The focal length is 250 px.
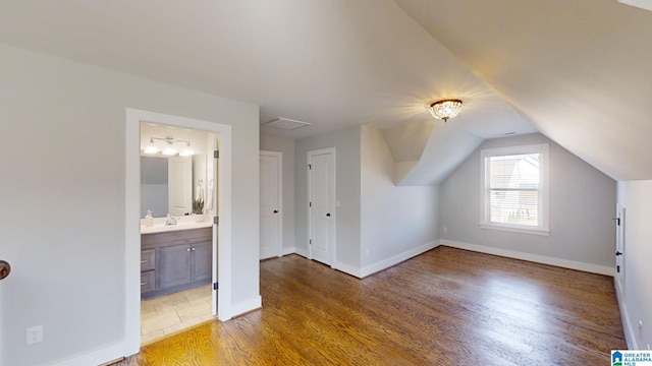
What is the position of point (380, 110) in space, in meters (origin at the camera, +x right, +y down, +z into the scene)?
(0.69, -0.92, 3.10)

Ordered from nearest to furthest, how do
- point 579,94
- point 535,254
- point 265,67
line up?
point 579,94 < point 265,67 < point 535,254

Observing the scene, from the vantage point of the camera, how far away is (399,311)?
2.85m

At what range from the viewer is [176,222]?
3762mm

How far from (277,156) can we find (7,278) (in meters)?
3.58

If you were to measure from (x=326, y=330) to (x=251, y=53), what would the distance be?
2.57m

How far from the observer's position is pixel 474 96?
8.46ft

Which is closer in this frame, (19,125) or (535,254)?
(19,125)

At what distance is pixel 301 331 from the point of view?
245 cm

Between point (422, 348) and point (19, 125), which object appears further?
point (422, 348)

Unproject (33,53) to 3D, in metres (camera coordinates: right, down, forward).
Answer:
(-2.08, -0.92, 1.75)

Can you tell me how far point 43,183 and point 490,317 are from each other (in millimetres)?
4246

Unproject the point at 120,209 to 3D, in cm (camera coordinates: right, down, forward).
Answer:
(-173, 23, 208)

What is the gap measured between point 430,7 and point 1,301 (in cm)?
315

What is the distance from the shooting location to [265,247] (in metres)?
4.71

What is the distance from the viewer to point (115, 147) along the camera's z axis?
2062mm

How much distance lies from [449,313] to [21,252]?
3832 mm

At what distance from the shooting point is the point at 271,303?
3.03m

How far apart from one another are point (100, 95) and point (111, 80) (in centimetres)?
15

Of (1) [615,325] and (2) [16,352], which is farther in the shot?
(1) [615,325]

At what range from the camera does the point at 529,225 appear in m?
4.66

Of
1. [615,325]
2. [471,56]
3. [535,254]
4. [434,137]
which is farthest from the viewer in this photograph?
[535,254]

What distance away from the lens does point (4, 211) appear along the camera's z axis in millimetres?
1681
